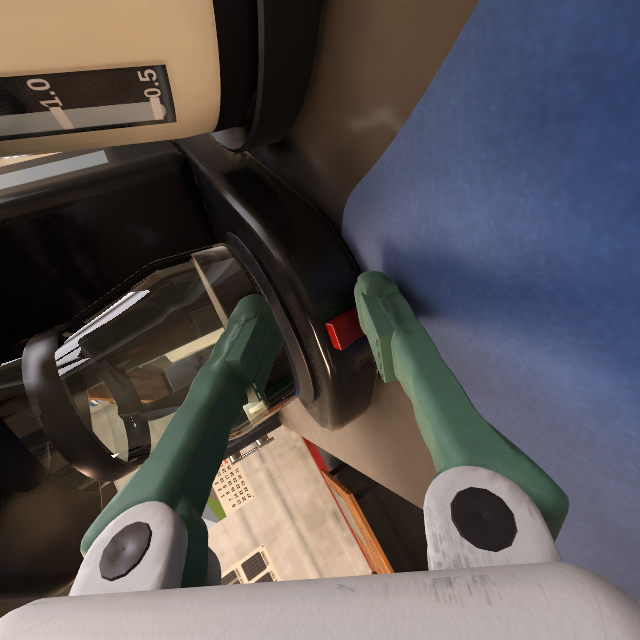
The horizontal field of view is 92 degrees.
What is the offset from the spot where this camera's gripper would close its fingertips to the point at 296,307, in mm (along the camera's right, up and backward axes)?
(-10, 3, -12)

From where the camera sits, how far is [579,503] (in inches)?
3.78

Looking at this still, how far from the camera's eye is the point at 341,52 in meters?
0.100

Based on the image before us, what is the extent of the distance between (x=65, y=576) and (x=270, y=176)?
253 mm

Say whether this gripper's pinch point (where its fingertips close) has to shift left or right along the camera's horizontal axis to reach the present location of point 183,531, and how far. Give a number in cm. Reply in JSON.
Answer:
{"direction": "left", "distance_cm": 2.6}

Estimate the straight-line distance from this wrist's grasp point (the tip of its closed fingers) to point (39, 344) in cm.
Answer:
14.9

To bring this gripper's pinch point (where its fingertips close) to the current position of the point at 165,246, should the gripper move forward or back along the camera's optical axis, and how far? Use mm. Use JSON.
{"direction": "forward", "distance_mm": 108}

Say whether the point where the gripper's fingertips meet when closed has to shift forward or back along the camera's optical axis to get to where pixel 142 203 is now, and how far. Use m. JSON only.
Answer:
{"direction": "forward", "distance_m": 0.080}

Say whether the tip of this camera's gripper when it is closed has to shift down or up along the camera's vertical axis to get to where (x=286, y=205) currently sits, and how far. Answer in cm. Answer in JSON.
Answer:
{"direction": "up", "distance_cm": 5.7}

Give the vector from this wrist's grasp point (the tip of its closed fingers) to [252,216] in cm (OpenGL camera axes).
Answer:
(-3.3, 5.0, -2.0)

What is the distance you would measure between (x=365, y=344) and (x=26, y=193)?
222 mm

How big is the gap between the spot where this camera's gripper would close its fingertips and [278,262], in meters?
0.032

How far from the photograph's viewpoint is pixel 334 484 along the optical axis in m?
1.839

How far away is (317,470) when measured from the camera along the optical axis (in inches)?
87.78

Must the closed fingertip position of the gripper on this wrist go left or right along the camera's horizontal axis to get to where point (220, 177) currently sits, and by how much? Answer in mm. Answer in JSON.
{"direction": "left", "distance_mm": 59}

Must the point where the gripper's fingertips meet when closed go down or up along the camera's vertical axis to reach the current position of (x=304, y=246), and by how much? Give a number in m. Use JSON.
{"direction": "up", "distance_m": 0.032}

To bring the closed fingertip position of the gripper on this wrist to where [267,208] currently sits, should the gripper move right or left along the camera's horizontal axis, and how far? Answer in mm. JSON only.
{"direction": "left", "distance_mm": 26}

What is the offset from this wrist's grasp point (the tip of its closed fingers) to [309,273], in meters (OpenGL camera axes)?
(-0.003, 0.019, -0.006)

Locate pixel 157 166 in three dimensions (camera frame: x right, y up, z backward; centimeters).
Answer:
(-11.1, 10.5, -20.9)
